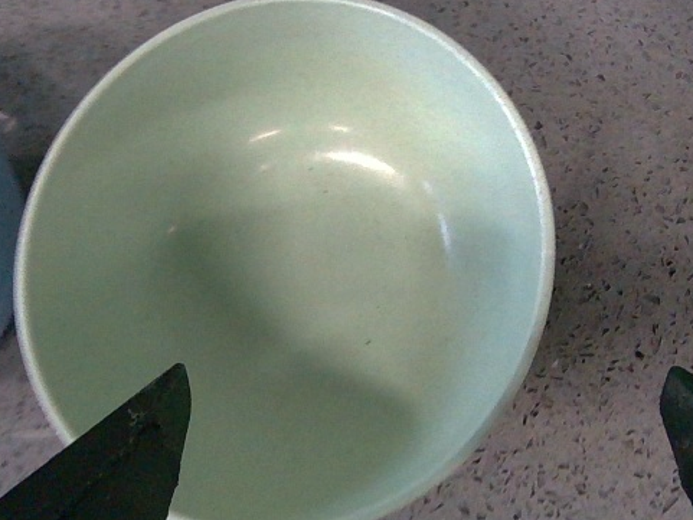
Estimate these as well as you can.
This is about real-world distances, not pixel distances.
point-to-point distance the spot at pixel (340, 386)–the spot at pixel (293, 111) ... 83mm
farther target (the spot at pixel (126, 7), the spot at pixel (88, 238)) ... The spot at pixel (126, 7)
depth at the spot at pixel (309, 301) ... 179mm
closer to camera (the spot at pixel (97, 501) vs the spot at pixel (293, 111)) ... The spot at pixel (97, 501)
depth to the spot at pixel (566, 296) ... 164mm
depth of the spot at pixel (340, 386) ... 172mm
